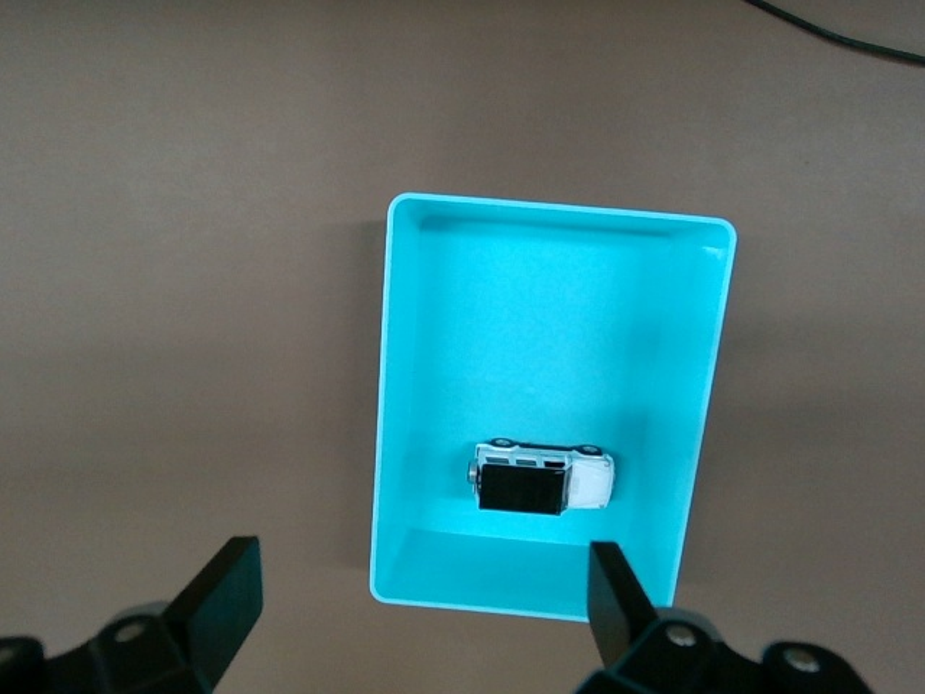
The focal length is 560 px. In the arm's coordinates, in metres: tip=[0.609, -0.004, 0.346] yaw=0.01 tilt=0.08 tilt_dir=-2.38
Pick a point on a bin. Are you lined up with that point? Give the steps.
Bin: pixel (408, 407)
Where the gripper would land: (470, 360)
Offset right in the image ≈ -0.049 m
Offset up in the image ≈ -0.034 m
Image right, in the arm's axes = (cos(yaw), sin(yaw)) = (cos(0.01), sin(0.01)) = (1.000, 0.010)
Image up, in the arm's axes = (-sin(yaw), cos(yaw)) = (-0.010, 1.000)
Move = offset right · image right + offset up · image up = -0.049 · (1.000, 0.010) + (-0.034) · (-0.010, 1.000) = (-0.049, -0.034) m
Goal = tip + move = (0.609, -0.004) + (-0.049, -0.034) = (0.560, -0.038) m
Distance to move = √((-0.049)² + (-0.034)²) = 0.060 m
Lined up (within 0.02 m)? 0.060 ≥ 0.02, so no
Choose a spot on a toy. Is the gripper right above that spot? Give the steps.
Toy: pixel (542, 479)
Where the gripper would land: (470, 360)
Offset right in the image ≈ 0.057 m
Offset up in the image ≈ -0.090 m
Image right, in the arm's axes = (cos(yaw), sin(yaw)) = (cos(0.01), sin(0.01)) = (1.000, 0.010)
Image up, in the arm's axes = (-sin(yaw), cos(yaw)) = (-0.010, 1.000)
Move = offset right · image right + offset up · image up = 0.057 · (1.000, 0.010) + (-0.090) · (-0.010, 1.000) = (0.058, -0.089) m
Goal = tip + move = (0.609, -0.004) + (0.058, -0.089) = (0.667, -0.093) m
Distance to move = √(0.058² + (-0.089)²) = 0.106 m
Lined up (within 0.02 m)? 0.106 ≥ 0.02, so no
